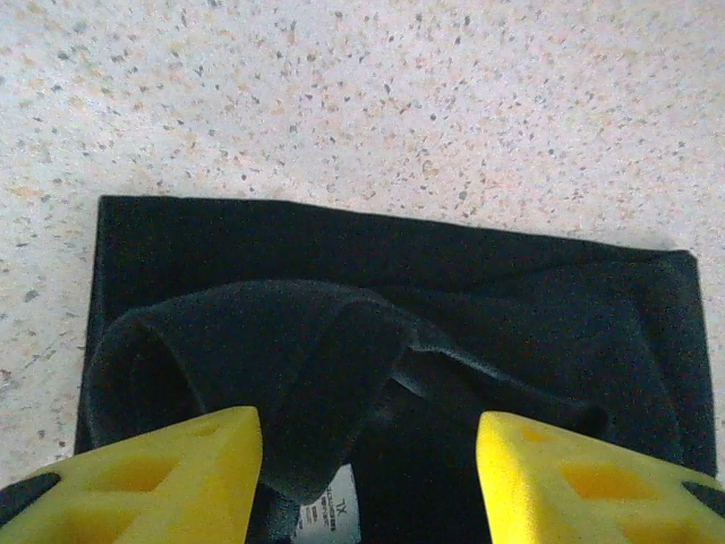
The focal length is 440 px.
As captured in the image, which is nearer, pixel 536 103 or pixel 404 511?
pixel 404 511

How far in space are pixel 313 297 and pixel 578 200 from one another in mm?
179

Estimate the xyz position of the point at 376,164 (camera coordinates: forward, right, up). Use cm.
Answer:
(19.4, 0.6, 4.7)

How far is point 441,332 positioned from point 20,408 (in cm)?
15.2

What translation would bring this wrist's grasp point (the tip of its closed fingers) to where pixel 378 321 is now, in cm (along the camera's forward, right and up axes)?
(3.5, 0.3, 2.0)

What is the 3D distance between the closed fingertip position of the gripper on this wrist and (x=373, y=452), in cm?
9.1

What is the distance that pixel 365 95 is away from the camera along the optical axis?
0.628 feet

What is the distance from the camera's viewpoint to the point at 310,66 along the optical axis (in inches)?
7.15

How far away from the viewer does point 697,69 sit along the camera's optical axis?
27.9 centimetres

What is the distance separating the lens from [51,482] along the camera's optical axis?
62 mm

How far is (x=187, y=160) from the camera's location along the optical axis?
0.539ft

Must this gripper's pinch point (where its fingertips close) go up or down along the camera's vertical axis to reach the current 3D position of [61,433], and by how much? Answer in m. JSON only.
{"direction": "down", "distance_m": 0.022}

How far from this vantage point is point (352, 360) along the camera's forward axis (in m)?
0.121

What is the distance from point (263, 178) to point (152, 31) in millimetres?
65

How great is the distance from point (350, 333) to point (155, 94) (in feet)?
0.375

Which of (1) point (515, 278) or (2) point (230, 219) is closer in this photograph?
(2) point (230, 219)

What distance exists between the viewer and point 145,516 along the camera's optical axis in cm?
5.5

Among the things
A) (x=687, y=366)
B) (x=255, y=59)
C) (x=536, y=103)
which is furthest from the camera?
(x=687, y=366)

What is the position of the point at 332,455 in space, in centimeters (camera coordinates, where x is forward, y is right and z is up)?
(11.2, -0.8, -4.7)

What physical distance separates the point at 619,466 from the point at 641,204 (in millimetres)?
243

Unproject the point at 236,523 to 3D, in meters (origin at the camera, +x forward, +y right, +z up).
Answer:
(0.079, -0.023, -0.046)

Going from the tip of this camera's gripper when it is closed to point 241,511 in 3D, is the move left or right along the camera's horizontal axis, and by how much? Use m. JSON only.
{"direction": "left", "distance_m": 0.024}

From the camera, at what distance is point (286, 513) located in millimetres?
149

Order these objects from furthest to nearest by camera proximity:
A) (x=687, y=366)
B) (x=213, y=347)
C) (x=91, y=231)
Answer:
1. (x=687, y=366)
2. (x=91, y=231)
3. (x=213, y=347)

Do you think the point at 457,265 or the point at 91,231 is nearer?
the point at 91,231

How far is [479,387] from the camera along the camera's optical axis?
181 mm

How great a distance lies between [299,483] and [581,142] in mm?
227
